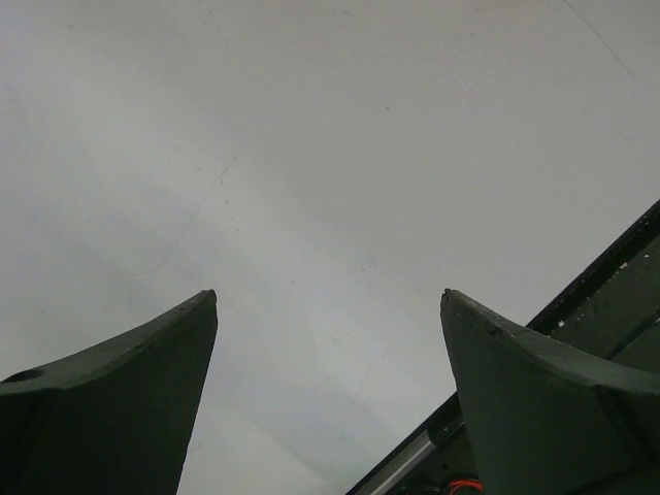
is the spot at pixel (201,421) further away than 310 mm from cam yes
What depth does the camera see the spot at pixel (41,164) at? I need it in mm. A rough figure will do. 373 mm
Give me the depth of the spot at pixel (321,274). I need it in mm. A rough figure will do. 383 mm
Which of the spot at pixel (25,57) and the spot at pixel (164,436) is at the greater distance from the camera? the spot at pixel (25,57)
